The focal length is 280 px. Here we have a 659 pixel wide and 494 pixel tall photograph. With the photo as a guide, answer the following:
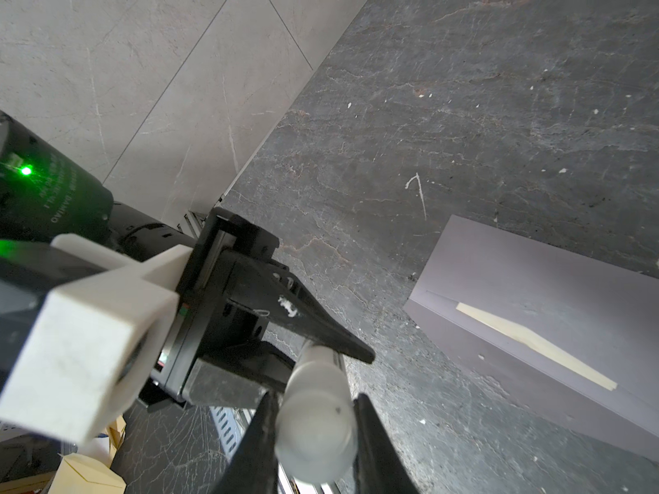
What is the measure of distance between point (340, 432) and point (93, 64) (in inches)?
24.94

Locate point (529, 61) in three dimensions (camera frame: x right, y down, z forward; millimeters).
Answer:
(251, -219, 361)

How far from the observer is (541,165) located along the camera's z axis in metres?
0.32

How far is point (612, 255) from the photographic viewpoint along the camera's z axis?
0.871 feet

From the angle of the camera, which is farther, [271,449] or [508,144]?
[508,144]

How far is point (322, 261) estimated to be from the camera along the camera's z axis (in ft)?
1.39

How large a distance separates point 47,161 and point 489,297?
1.188 feet

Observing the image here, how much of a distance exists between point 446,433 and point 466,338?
9.1 centimetres

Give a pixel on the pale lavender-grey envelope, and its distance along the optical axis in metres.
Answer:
(582, 299), 0.265 metres

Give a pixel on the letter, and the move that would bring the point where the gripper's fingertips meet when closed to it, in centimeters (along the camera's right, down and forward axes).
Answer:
(540,346), offset (20.2, 3.7, 17.5)

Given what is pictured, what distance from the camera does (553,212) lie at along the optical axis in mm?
298

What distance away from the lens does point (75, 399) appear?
0.06 m

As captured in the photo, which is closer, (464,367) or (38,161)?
(38,161)

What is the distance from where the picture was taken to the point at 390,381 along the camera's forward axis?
324mm

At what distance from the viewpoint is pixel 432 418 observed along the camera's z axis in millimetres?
292

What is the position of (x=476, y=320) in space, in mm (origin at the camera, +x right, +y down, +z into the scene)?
(155, 73, 301)

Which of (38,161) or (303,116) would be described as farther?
(303,116)

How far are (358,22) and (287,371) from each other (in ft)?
2.12

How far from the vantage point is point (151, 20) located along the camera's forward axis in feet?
1.50
